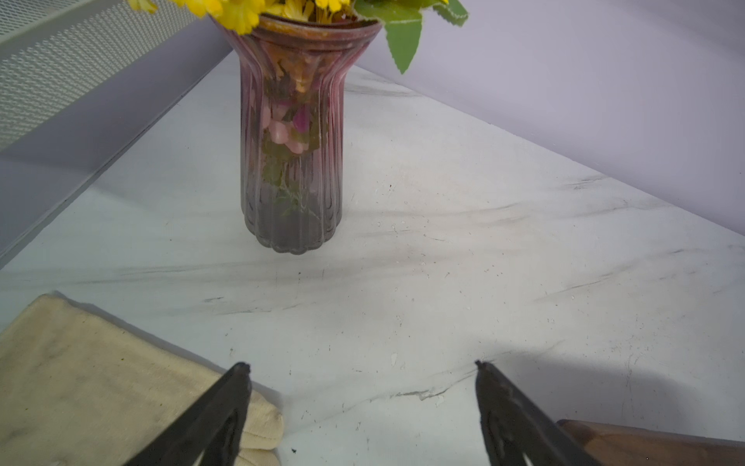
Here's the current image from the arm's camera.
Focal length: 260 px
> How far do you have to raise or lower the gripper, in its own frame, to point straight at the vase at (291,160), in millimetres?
up by 46
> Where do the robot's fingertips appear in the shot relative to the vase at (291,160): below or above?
below
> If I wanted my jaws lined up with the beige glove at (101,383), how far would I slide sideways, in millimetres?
left by 198
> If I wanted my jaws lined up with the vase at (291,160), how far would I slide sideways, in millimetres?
left by 51
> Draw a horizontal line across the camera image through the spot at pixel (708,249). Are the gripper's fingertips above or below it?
below
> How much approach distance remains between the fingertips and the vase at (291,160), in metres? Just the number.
0.120
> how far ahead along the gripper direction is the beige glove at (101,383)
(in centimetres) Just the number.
6.4
